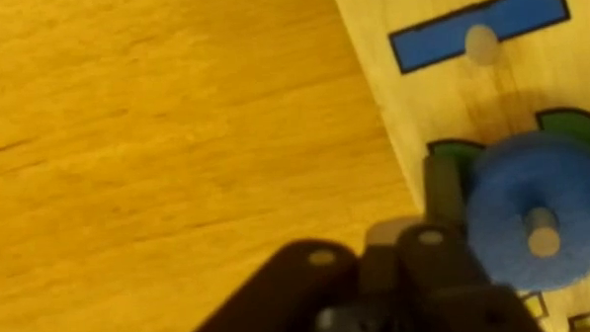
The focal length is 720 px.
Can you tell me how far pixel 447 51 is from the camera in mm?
163

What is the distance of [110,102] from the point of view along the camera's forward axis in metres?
0.189

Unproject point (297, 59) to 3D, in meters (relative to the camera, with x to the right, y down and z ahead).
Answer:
(0.001, -0.026, 0.175)

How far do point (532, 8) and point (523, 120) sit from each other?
0.027 m

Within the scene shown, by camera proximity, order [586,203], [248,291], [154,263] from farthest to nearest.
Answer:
[154,263], [586,203], [248,291]

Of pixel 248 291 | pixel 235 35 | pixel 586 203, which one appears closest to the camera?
pixel 248 291

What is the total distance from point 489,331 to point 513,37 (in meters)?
0.087

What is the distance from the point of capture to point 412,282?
0.113 metres

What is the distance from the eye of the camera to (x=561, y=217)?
0.148m

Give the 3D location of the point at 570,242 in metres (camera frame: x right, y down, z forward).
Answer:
(0.059, 0.017, 0.149)

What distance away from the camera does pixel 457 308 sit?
0.097 meters

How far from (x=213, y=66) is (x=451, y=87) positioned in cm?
5.8

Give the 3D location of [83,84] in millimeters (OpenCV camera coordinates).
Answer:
(-51, -20, 189)

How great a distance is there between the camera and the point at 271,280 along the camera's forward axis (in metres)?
0.114

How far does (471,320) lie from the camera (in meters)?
0.094

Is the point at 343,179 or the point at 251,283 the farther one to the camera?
the point at 343,179

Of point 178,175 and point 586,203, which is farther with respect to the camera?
point 178,175

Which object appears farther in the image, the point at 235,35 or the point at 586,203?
the point at 235,35

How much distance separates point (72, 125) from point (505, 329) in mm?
135

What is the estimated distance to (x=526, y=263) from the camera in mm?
152

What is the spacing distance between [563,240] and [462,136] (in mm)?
36

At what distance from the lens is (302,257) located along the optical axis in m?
0.118

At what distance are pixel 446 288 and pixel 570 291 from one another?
0.278 ft
